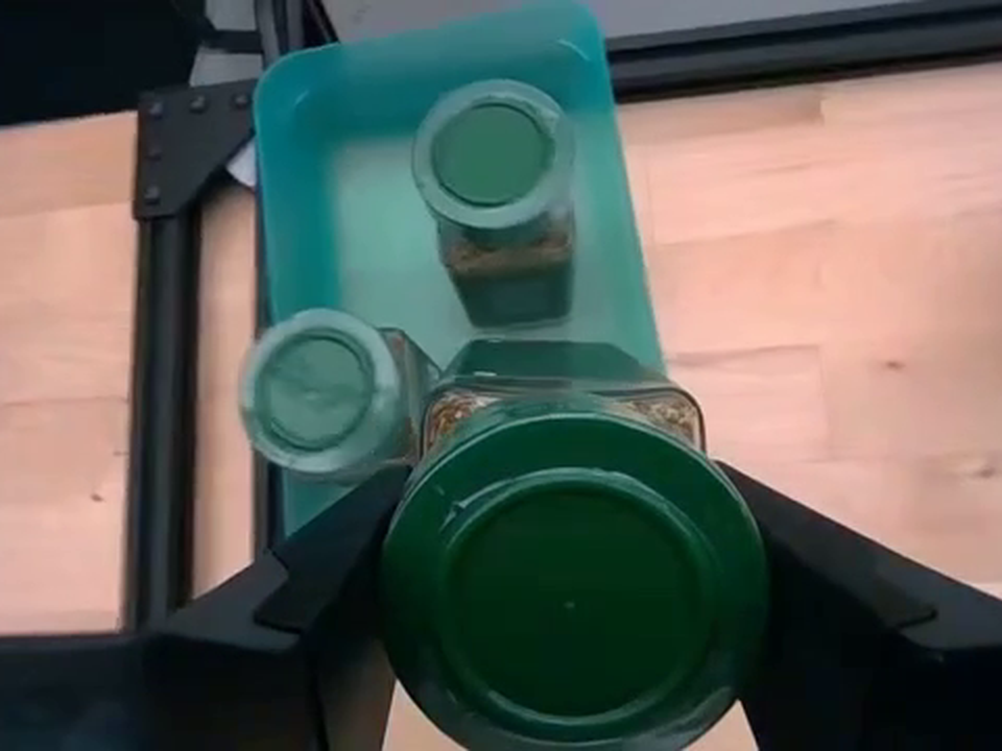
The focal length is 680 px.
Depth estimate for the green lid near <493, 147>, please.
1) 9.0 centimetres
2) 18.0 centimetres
2
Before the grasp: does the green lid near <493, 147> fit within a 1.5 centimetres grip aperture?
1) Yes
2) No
2
